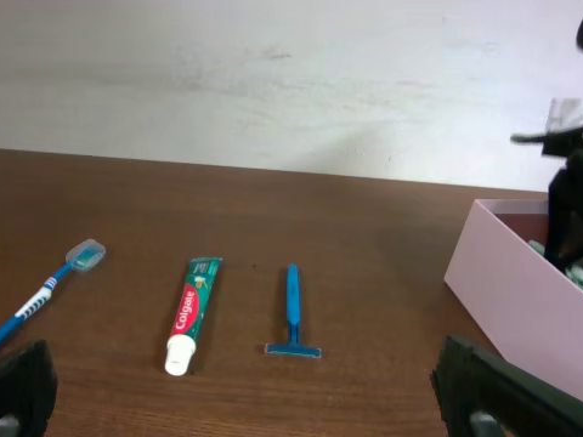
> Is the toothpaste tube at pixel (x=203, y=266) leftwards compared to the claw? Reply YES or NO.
YES.
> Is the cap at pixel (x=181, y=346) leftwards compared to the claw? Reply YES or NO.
YES.
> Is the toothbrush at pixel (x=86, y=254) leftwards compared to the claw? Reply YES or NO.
YES.
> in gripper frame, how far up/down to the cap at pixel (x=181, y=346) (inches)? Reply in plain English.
The up/down move of the end effector in its own frame that lines it up with the cap at pixel (x=181, y=346) is 5 inches down.
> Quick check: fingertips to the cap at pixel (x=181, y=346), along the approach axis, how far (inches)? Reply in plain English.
To be level with the cap at pixel (x=181, y=346), the gripper must still advance 6 inches.
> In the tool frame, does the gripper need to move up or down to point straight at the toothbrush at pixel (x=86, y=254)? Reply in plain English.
In the gripper frame, pointing straight at the toothbrush at pixel (x=86, y=254) requires the gripper to move down.
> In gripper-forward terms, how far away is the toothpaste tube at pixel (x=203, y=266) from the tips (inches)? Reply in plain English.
The gripper's remaining advance to be level with the toothpaste tube at pixel (x=203, y=266) is 10 inches.
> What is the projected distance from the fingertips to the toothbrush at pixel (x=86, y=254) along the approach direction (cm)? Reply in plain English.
Counting only the direction the gripper points, the toothbrush at pixel (x=86, y=254) is ahead of the jaw tips by 26 centimetres.
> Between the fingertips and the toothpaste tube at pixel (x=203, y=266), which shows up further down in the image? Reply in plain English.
In the image, the fingertips appear further down.
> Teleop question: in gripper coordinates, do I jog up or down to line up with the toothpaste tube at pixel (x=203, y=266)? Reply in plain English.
For pointing at the toothpaste tube at pixel (x=203, y=266), the required vertical shift in the gripper's own frame is down.
